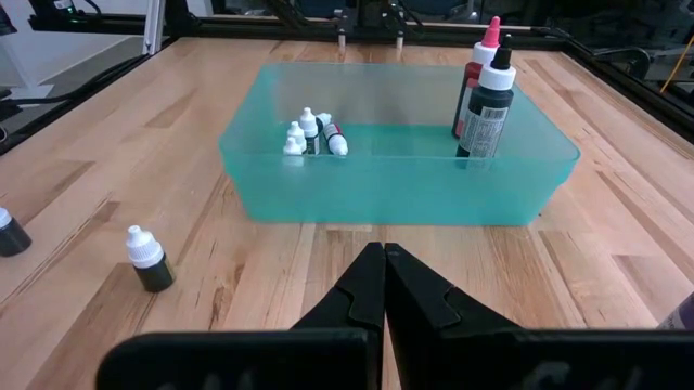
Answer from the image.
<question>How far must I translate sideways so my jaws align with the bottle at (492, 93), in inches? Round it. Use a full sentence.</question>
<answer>Seen from the wrist camera, the bottle at (492, 93) is offset from the fingertips by 4 in to the right.</answer>
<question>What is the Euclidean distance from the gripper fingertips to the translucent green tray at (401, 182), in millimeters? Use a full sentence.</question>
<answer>Measured from the fingertips, the translucent green tray at (401, 182) is 146 mm away.</answer>
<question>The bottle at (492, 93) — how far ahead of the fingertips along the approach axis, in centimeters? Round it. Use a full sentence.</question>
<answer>The axial distance from the jaws to the bottle at (492, 93) is 20 cm.</answer>
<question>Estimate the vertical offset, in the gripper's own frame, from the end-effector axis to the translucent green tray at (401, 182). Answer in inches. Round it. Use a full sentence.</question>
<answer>In the gripper frame, the vertical correction needed to align with the translucent green tray at (401, 182) is 1 in down.</answer>
